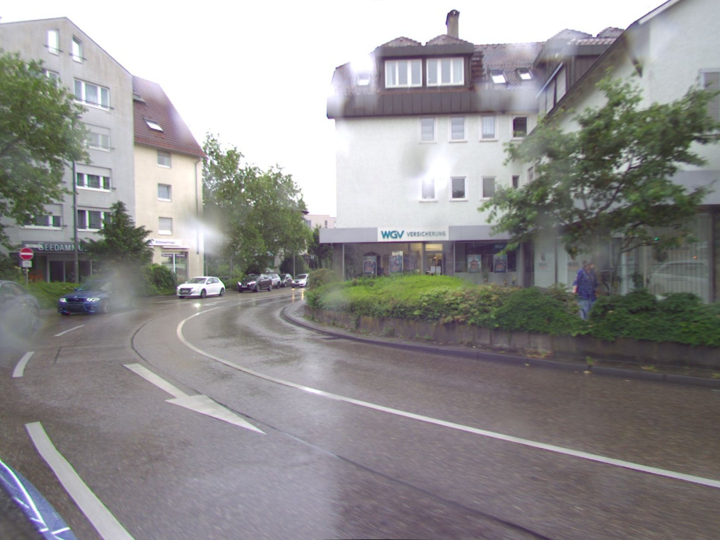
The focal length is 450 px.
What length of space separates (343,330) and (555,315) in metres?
6.85

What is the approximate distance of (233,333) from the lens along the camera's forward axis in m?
13.8

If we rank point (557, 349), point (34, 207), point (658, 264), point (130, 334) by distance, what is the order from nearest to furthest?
point (557, 349) < point (658, 264) < point (130, 334) < point (34, 207)

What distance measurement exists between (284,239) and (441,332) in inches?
1696

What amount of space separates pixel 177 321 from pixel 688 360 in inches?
635

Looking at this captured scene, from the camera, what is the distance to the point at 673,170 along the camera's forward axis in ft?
23.9

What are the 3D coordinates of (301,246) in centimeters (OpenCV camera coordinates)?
(-706, -272, 5483)

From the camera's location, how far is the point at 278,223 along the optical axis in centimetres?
4977

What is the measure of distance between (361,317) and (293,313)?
325 inches

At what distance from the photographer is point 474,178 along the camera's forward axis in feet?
69.6

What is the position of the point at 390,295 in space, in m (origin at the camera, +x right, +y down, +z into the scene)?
(0.87, 0.70, 12.51)

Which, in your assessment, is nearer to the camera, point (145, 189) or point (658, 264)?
point (658, 264)

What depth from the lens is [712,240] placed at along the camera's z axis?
10.00 meters

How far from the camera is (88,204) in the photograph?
1186 inches

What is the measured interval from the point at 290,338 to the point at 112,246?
1996 centimetres

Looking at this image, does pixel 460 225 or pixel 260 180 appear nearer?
pixel 460 225

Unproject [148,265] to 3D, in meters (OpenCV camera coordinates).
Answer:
(-13.68, -0.31, 29.69)

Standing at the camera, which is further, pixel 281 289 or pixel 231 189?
pixel 281 289

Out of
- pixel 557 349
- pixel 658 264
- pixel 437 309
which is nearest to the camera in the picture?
pixel 557 349

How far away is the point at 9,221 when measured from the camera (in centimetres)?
2671

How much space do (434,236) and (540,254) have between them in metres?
4.67

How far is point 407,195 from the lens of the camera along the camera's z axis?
21548 mm

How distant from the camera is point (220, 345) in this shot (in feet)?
36.5
